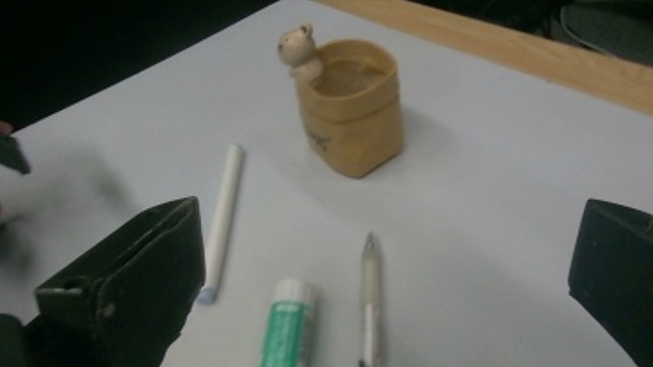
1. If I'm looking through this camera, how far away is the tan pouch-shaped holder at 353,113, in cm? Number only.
25.4
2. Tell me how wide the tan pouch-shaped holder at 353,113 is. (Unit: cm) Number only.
7.4
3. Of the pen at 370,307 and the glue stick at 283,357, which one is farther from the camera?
pen
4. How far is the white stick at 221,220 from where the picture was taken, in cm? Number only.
28.4
